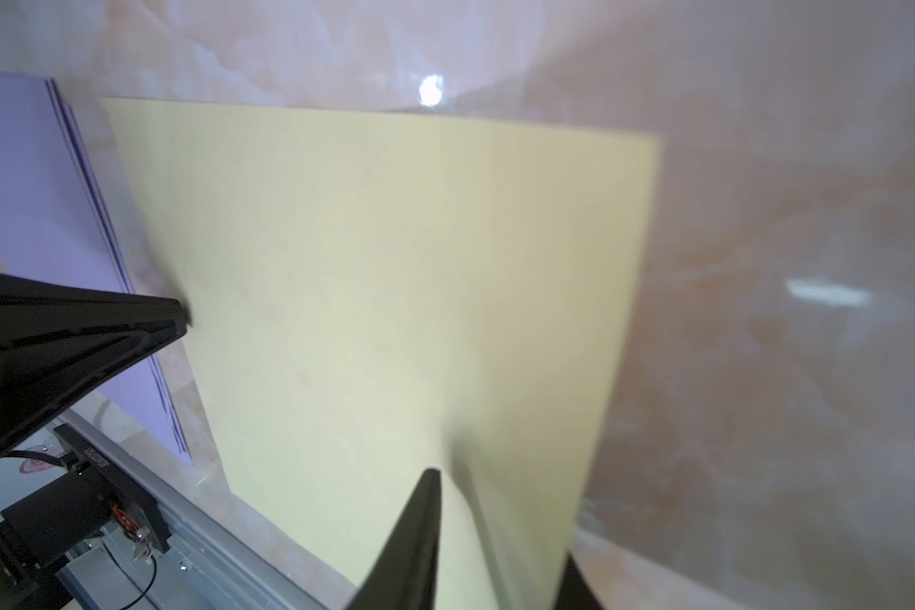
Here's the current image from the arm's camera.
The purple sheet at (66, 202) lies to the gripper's left.
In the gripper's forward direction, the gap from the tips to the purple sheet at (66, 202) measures 11 centimetres.
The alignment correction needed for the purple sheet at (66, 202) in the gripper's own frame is 20 centimetres to the left and 5 centimetres up.
